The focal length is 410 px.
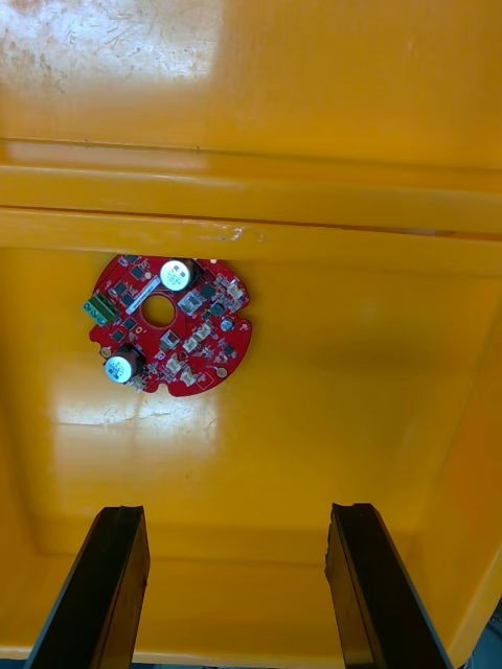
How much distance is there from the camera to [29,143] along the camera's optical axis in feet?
0.658

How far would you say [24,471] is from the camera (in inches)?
11.54

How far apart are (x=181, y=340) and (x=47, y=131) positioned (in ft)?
0.410

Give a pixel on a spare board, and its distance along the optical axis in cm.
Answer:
[173,324], 23.1 cm

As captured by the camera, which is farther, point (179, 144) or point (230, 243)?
point (179, 144)

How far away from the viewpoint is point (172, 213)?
0.152m

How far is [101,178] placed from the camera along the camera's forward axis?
0.147 m

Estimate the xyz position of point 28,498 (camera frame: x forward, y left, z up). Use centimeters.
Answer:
(30.4, 15.9, -13.0)

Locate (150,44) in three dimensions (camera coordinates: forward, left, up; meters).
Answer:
(0.184, 0.041, 0.127)

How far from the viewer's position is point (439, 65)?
186 mm

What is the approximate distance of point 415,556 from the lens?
31.4 centimetres

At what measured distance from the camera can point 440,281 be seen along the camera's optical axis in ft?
0.758

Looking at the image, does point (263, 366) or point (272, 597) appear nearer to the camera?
point (263, 366)

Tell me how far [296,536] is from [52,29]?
1.153ft

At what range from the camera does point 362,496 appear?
0.983ft

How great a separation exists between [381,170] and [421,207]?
51 mm

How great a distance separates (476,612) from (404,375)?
6.09 inches

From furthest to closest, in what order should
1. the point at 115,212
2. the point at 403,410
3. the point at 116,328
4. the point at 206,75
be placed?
1. the point at 403,410
2. the point at 116,328
3. the point at 206,75
4. the point at 115,212
